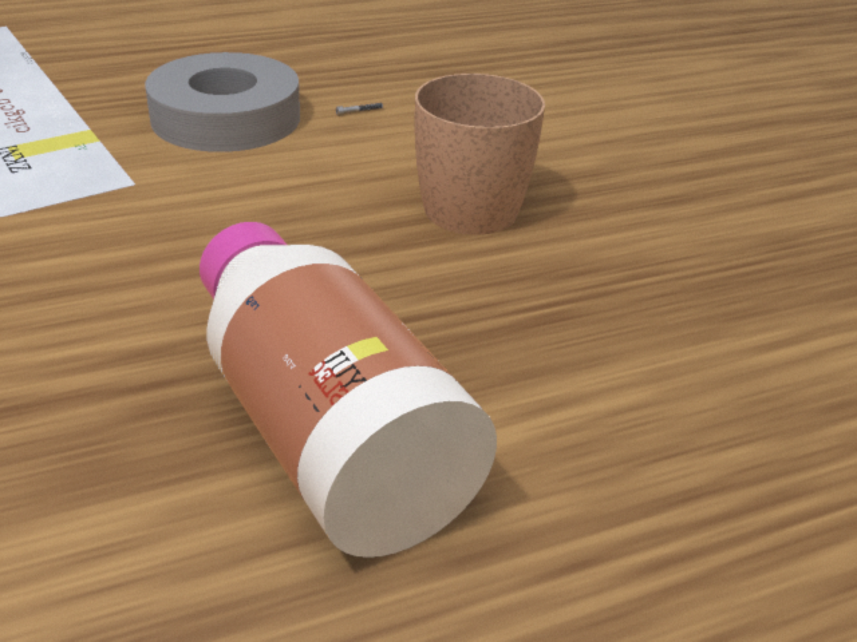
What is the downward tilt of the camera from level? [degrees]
around 37 degrees

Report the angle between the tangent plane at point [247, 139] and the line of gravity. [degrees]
around 0 degrees

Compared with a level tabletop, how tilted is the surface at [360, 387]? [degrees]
around 17 degrees

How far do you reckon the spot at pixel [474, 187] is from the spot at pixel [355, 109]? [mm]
around 126 millimetres

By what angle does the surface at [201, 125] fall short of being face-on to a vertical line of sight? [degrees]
around 90 degrees

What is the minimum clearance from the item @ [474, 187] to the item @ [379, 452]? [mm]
around 78 millimetres

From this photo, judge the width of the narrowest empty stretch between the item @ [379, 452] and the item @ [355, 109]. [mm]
around 162 millimetres

